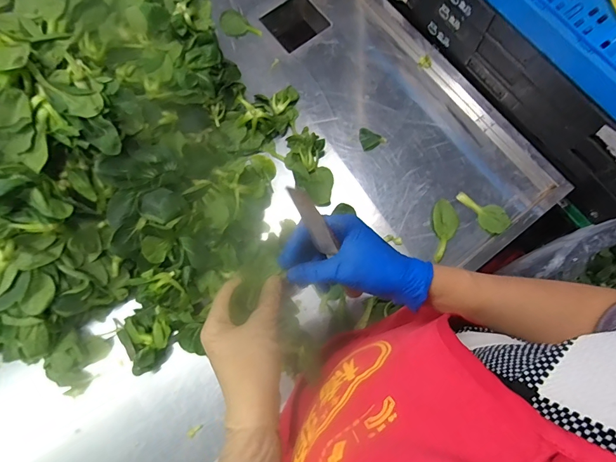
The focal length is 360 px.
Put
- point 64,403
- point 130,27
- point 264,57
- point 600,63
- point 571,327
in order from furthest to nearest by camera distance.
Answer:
point 264,57 > point 64,403 > point 130,27 > point 600,63 > point 571,327

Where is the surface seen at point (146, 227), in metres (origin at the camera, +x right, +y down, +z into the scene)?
(-0.204, -0.004, 0.480)

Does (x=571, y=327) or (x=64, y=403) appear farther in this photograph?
(x=64, y=403)

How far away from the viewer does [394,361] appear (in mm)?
301

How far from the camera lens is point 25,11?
491mm

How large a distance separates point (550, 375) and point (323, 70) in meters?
0.590

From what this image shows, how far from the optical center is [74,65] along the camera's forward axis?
1.411ft

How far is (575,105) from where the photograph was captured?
0.463 meters

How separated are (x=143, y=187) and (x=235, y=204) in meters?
0.123

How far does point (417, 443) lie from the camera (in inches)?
8.01

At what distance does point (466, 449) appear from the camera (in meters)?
0.180

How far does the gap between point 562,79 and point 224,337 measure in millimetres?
521

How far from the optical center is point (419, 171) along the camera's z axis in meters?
0.588

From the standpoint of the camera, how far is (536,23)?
44.8 centimetres

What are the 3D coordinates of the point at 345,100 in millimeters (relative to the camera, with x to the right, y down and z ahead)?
(66, -226, 627)

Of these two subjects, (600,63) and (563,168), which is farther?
(563,168)

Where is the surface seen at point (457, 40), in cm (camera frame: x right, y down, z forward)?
(24.1, -30.4, 56.8)

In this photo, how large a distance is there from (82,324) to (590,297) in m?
0.661

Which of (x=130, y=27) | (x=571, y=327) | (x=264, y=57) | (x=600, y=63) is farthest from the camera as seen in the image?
(x=264, y=57)

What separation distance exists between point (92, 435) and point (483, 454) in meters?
0.569

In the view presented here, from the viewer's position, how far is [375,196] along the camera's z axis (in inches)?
23.16

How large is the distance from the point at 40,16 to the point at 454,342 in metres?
0.612

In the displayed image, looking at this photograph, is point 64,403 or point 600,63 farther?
point 64,403
